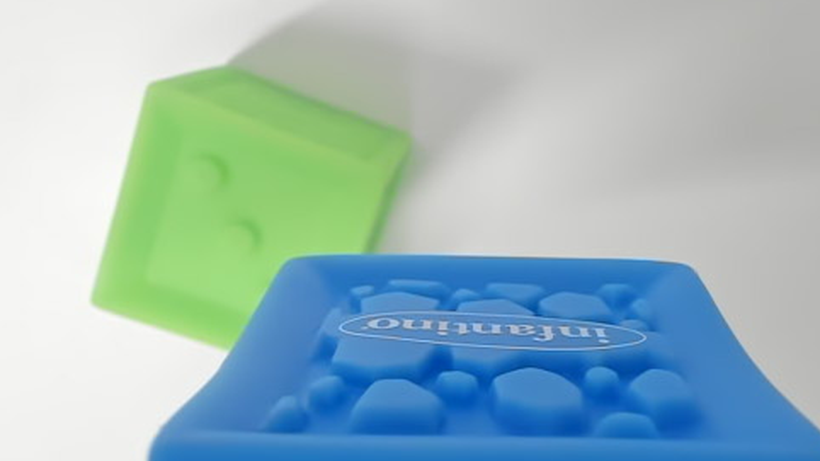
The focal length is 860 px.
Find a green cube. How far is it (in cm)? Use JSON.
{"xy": [250, 176], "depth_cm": 19.1}
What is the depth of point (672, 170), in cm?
23.9
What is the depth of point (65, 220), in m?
0.245
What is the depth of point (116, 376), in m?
0.259
